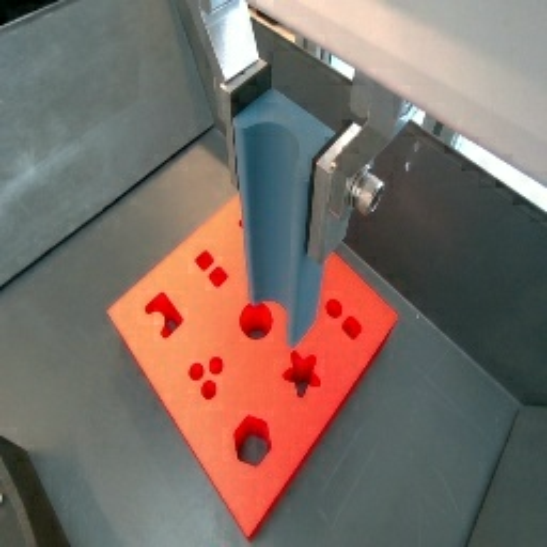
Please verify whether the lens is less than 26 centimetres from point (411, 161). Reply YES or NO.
NO
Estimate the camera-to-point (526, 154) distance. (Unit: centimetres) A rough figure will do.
6 centimetres
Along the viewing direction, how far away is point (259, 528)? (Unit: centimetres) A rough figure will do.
31 centimetres
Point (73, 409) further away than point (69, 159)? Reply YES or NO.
NO
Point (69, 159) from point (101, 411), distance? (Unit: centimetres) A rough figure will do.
27 centimetres
